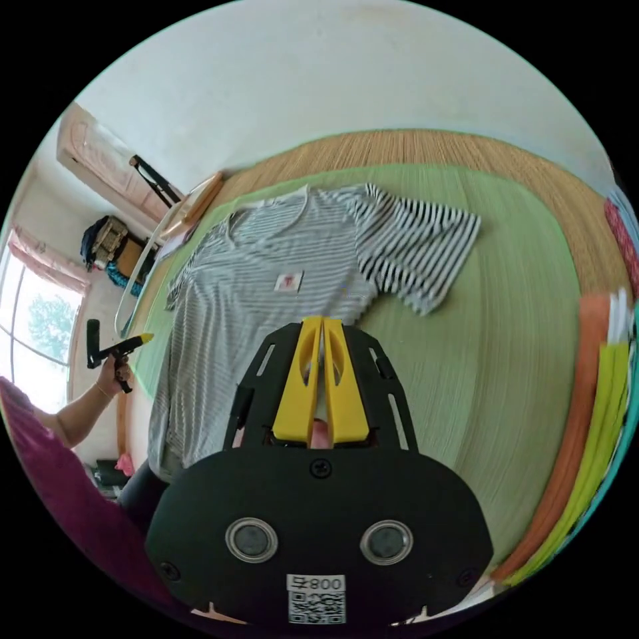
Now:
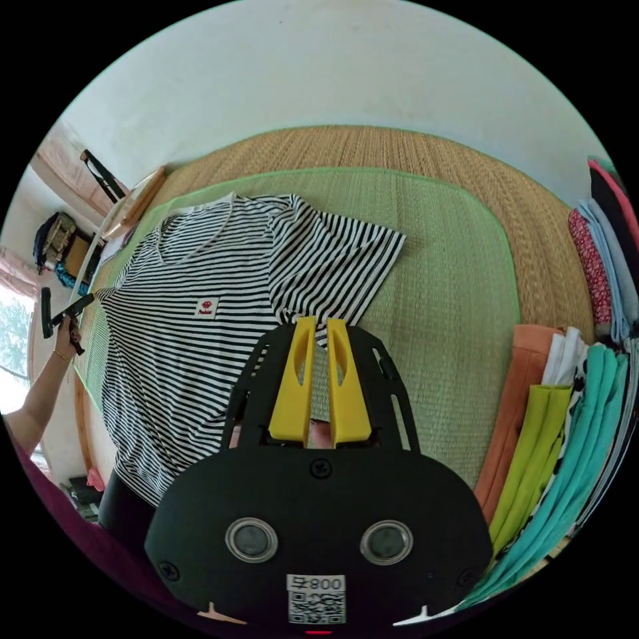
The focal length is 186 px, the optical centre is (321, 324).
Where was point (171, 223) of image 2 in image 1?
[240, 216]
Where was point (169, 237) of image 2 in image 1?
[239, 227]
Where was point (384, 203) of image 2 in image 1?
[453, 192]
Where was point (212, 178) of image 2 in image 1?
[278, 177]
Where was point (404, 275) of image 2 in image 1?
[483, 252]
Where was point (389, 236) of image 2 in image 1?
[467, 218]
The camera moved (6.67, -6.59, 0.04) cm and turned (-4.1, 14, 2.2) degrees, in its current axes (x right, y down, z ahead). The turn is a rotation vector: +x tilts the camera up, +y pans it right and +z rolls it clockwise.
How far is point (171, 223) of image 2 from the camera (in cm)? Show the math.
In image 1: (240, 216)
Lens distortion: too large to triangulate
Depth by eye ≈ 40.2 cm
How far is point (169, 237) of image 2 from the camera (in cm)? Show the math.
In image 1: (239, 227)
Lens distortion: too large to triangulate
Depth by eye ≈ 39.7 cm
